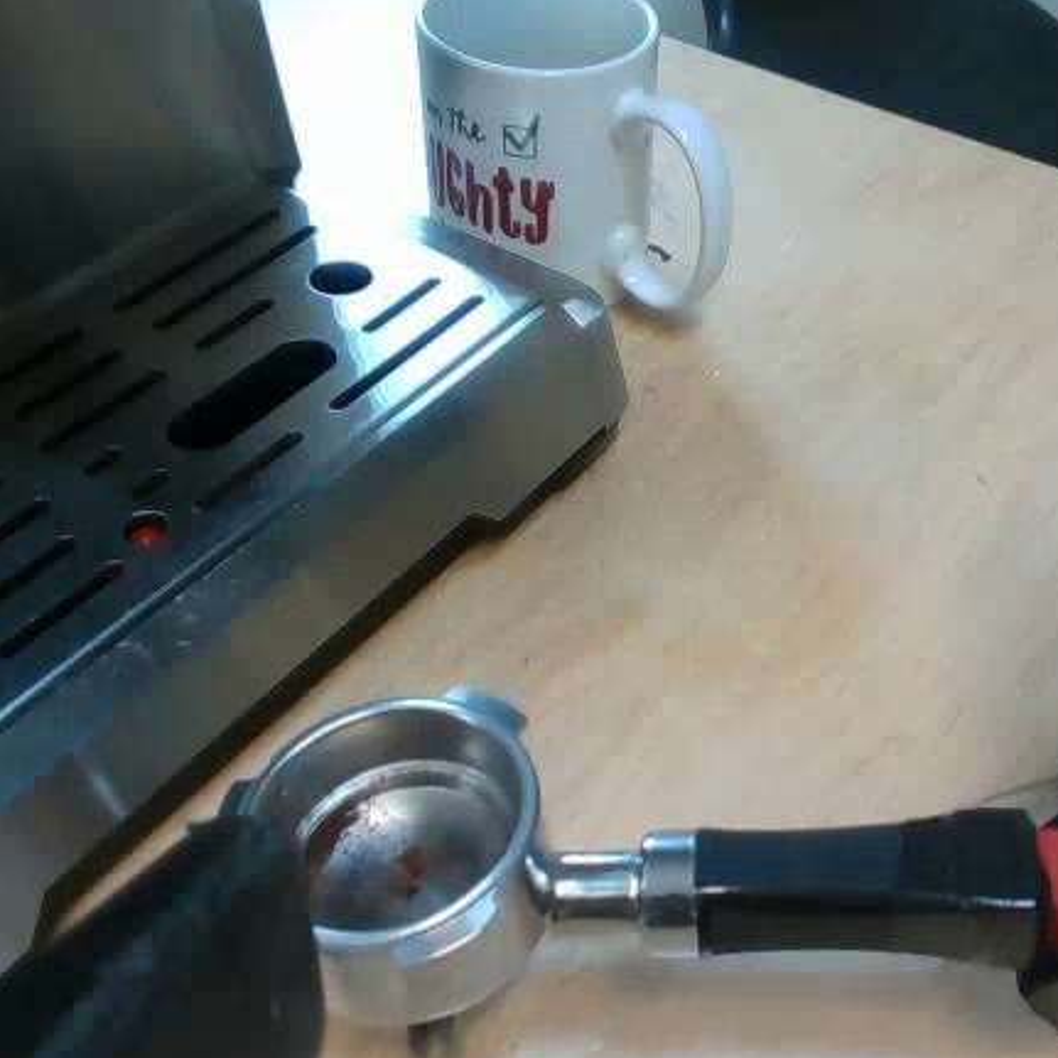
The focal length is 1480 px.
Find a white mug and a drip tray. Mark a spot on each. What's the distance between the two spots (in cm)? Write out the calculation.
White mug: pixel (546, 47), depth: about 53.9 cm
Drip tray: pixel (180, 477), depth: about 38.0 cm
Offset in the image plane: about 18.1 cm
Depth offset = 53.9 - 38.0 = 15.9 cm
Straight-line distance = sqrt(offset in the image plane^2 + depth offset^2) = sqrt(18.1^2 + 15.9^2) = 24.1 cm
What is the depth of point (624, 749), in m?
0.402
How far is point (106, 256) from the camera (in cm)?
44.2
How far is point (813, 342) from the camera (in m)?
0.544
